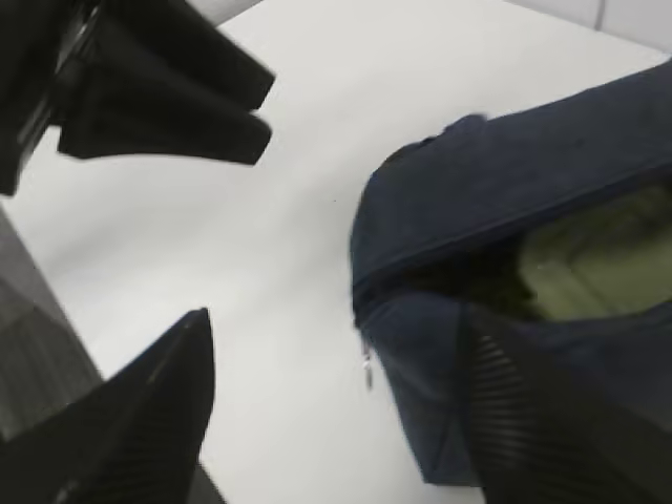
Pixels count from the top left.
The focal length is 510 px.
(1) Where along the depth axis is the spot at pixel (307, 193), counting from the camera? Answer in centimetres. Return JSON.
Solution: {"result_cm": 51.3}
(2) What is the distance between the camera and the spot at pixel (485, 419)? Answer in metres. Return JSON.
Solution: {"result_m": 0.100}
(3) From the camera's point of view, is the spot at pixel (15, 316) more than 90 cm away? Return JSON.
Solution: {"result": true}
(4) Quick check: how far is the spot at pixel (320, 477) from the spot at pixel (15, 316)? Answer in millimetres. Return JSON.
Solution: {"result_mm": 1345}
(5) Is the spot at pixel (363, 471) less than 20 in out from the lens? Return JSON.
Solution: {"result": true}
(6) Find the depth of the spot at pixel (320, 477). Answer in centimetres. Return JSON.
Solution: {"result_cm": 34.2}
